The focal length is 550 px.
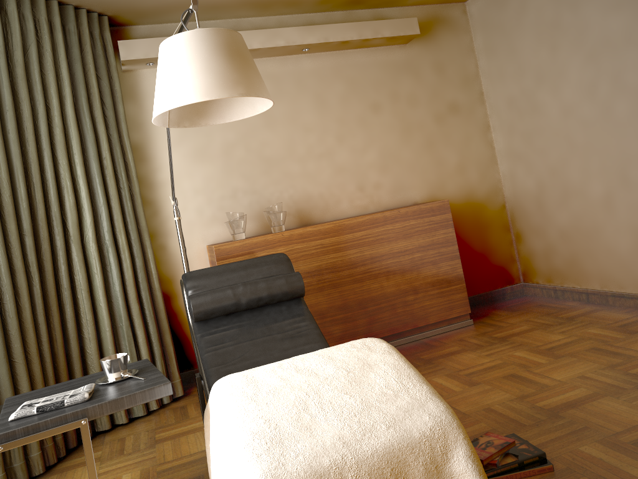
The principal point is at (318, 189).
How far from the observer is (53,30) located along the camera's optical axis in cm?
317

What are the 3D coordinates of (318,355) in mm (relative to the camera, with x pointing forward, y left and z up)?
(1819, 3, -548)

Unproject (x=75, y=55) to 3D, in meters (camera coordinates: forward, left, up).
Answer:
(3.26, 1.45, 0.80)

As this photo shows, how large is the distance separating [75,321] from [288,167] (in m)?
1.75

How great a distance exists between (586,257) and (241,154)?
2520mm

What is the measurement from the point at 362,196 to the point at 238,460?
2888mm

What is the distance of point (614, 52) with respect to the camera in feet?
10.9

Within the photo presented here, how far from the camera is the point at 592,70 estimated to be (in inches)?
138

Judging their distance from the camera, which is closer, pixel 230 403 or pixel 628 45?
pixel 230 403

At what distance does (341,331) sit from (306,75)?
1.88m

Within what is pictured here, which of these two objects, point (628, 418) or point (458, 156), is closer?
point (628, 418)

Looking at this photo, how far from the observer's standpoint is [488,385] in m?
2.67

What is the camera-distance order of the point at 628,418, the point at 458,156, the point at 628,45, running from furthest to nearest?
the point at 458,156, the point at 628,45, the point at 628,418

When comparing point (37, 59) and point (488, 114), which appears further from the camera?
point (488, 114)

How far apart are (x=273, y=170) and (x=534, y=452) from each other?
8.49 ft

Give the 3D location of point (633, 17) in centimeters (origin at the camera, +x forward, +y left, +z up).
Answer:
(317, -182, 100)

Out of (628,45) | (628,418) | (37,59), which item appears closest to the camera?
(628,418)

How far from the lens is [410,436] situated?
1447mm

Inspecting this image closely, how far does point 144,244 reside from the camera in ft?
11.3

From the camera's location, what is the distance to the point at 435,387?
2777 millimetres

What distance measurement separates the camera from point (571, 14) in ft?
11.8

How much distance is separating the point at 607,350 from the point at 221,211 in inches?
97.9

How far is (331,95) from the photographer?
4.18m
